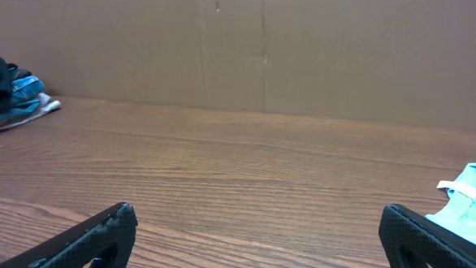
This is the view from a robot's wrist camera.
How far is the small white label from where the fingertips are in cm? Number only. 41.8
